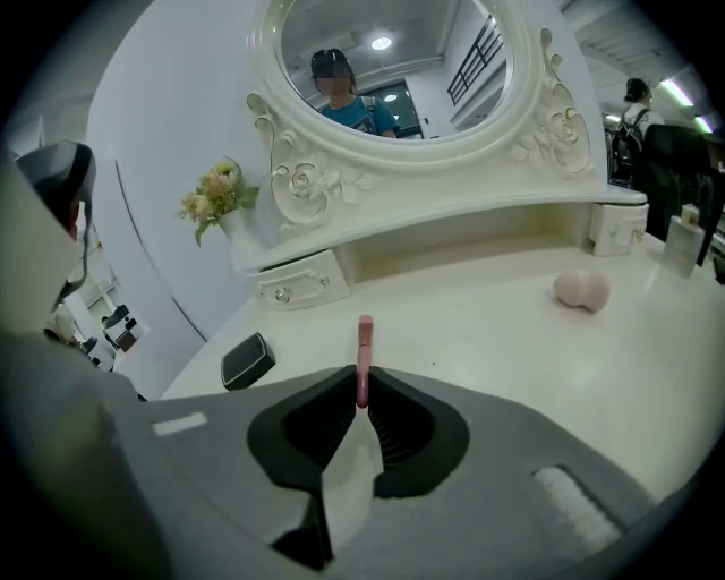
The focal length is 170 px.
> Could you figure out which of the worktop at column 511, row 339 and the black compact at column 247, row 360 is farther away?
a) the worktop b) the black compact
b
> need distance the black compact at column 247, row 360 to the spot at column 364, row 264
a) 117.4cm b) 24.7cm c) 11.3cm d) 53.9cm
b
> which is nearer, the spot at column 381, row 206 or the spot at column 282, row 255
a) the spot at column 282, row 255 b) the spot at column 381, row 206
a
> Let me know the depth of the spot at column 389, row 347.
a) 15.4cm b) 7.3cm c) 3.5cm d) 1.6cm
a
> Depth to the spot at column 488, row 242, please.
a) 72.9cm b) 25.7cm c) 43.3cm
b
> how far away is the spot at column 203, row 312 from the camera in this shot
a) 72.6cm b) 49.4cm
a
